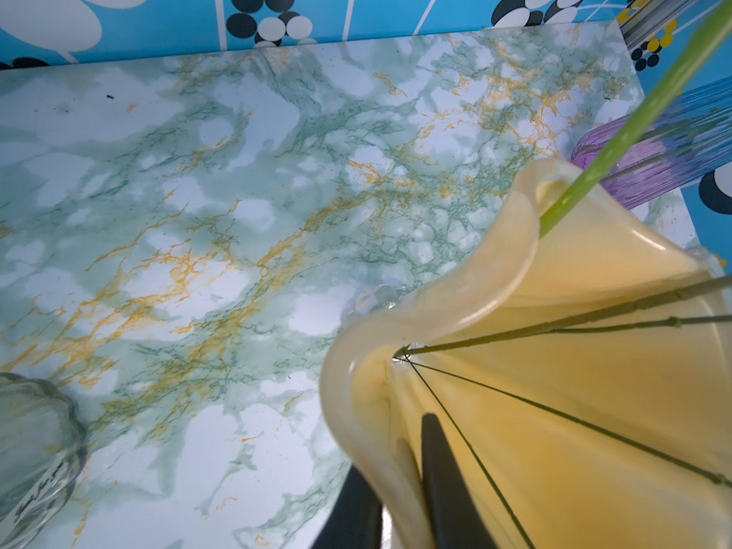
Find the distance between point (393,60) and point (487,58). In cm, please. 13.5
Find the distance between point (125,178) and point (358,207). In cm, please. 19.1
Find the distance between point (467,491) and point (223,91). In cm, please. 33.6
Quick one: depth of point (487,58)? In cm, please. 37.0
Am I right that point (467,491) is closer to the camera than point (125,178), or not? yes
